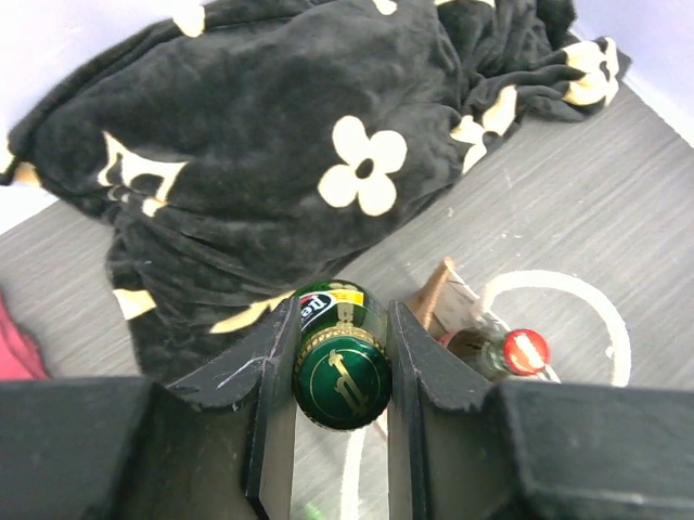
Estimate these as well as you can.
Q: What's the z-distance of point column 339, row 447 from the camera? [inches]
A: Approximately 18.0 inches
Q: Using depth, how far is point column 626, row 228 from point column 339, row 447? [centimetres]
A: Approximately 44.6 centimetres
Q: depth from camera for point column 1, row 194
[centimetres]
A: Approximately 51.0 centimetres
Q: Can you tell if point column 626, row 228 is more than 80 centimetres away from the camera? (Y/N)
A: N
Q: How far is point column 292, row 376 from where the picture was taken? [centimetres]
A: Approximately 8.2 centimetres
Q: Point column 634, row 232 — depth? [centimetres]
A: Approximately 53.5 centimetres
